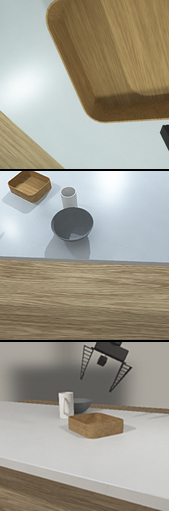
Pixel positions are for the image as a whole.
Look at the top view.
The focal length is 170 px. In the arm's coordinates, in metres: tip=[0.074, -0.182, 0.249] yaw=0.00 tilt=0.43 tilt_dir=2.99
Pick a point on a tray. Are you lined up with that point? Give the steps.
Tray: at (126, 56)
Where the gripper would land: (127, 51)
Error right in the image ≈ -0.001 m
Error up in the image ≈ -0.008 m
Image right, in the arm's axes = (cos(yaw), sin(yaw)) = (cos(0.00), sin(0.00)) = (1.000, 0.000)
Image up, in the arm's axes = (-sin(yaw), cos(yaw)) = (0.000, 1.000)
Move = error right × image right + error up × image up = -0.001 × (1.000, 0.000) + (-0.008) × (0.000, 1.000) = (-0.001, -0.008) m
Target = tip + move = (0.074, -0.182) + (-0.001, -0.008) = (0.073, -0.190) m
Distance to move = √((-0.001)² + (-0.008)²) = 0.008 m
Lined up (within 0.02 m)? 0.008 < 0.02, so yes
